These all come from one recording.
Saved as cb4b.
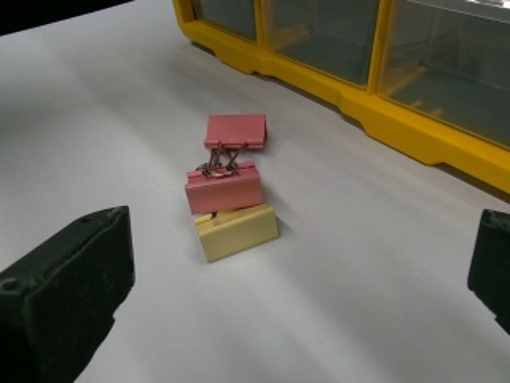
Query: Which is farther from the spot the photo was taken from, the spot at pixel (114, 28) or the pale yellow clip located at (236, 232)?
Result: The spot at pixel (114, 28).
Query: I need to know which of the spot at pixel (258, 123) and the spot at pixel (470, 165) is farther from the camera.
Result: The spot at pixel (258, 123).
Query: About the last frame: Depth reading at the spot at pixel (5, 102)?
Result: 347 millimeters.
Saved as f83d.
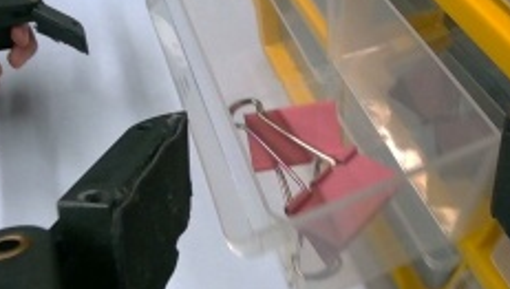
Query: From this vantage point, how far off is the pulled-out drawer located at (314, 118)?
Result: 213 millimeters.
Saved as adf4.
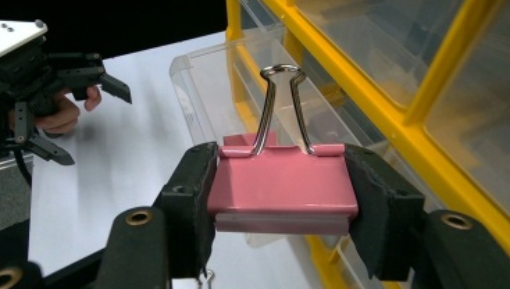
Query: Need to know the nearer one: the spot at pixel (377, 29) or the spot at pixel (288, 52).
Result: The spot at pixel (377, 29).
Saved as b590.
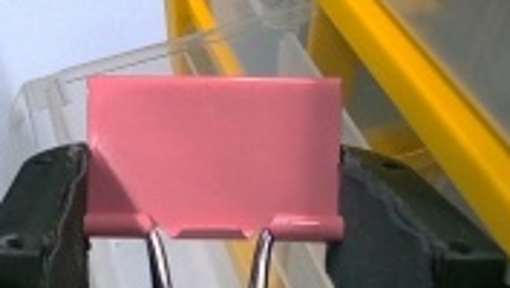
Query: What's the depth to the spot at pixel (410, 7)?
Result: 145 millimeters.
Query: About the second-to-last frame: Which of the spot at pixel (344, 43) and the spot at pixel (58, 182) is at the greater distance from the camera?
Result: The spot at pixel (58, 182).
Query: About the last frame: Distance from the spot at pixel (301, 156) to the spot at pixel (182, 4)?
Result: 242 millimeters.
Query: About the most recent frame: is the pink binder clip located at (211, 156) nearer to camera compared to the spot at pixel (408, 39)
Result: Yes.
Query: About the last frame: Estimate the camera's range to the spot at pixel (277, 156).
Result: 90 millimeters.
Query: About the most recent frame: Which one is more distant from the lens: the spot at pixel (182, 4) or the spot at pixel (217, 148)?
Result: The spot at pixel (182, 4).
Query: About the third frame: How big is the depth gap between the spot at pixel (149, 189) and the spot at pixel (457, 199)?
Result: 250 millimeters.
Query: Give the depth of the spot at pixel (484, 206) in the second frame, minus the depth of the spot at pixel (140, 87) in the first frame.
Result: -177 millimeters.
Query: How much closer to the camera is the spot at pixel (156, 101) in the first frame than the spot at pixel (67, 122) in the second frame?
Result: 94 millimeters.
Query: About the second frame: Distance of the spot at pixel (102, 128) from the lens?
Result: 404 millimeters.
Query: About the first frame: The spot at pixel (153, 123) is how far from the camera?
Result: 291 millimeters.
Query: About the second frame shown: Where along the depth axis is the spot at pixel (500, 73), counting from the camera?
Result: 138 millimeters.
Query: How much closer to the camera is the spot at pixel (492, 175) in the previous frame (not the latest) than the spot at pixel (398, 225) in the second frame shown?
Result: 37 millimeters.
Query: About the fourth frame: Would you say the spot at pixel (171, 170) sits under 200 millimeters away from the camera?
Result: Yes.
